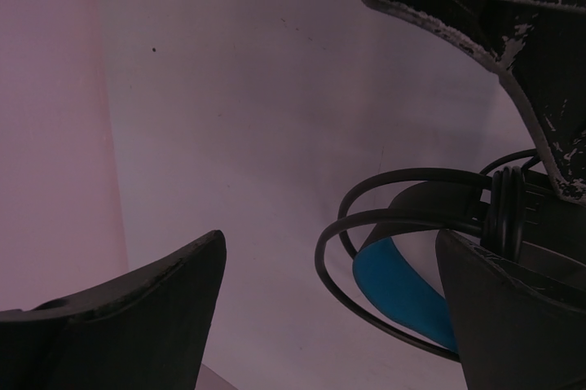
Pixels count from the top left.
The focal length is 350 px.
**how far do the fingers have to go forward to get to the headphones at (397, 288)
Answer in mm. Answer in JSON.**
{"value_mm": 34}

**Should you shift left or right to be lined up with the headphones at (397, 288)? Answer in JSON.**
{"value": "right"}

